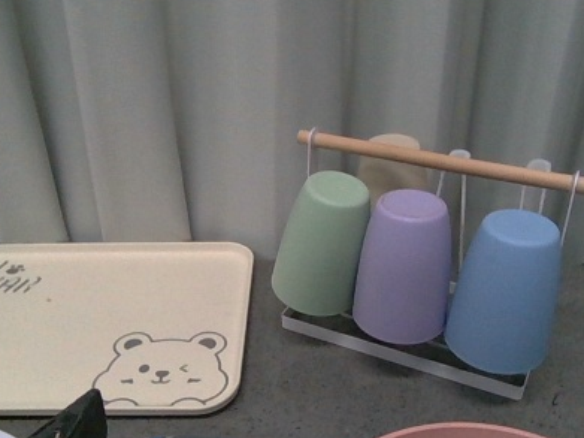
1. What is the direct line distance between pixel (211, 213) and pixel (393, 380) in centimeters? No need to be exact.
30 cm.
2. Answer this for the image: pixel (115, 244) closer to the camera than pixel (393, 380)? True or false?
False.
3. Find the distance between pixel (242, 47) and the camera. Report lengths in centimeters. No need to be exact.
59 cm.
4. Estimate the camera's range to pixel (211, 213). Report lengths in centimeters. No need to be exact.
69 cm.
5. depth from camera for pixel (133, 429)
Report lengths in centimeters. No need to be exact.
46 cm.
6. depth from camera for pixel (399, 404)
Report lengths in centimeters. No need to be exact.
48 cm.
